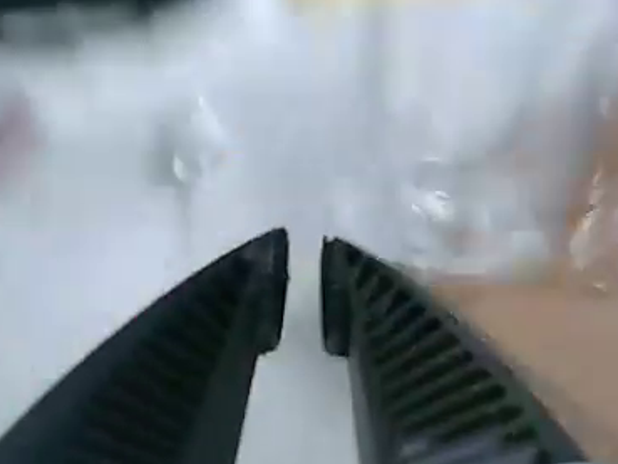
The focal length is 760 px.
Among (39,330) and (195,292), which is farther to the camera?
(39,330)

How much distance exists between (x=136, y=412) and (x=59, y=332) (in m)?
0.220

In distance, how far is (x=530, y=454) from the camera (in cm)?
8.9

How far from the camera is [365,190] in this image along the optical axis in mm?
344

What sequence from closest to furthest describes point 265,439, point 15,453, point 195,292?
point 15,453
point 195,292
point 265,439

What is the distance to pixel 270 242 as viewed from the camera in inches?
5.32

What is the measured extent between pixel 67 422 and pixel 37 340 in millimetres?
221

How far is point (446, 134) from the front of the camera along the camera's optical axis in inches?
14.31

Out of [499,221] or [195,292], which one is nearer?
[195,292]

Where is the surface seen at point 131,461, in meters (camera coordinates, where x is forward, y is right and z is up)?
(0.089, -0.020, -0.026)

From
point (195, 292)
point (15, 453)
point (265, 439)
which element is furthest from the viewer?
point (265, 439)

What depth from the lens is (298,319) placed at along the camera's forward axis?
0.297 meters

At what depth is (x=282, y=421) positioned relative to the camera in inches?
10.49

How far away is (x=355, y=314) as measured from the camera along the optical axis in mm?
117

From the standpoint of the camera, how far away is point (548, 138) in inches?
14.14

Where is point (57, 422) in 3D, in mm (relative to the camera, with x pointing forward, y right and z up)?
(93, -30, -22)

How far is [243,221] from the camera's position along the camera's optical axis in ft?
1.093

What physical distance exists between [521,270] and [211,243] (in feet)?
0.419

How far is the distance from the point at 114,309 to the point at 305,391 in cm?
8.7

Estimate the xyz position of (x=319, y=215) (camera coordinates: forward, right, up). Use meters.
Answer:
(0.335, 0.004, 0.007)

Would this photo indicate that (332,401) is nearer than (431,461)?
No

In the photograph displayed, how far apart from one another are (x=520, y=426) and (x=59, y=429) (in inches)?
2.15
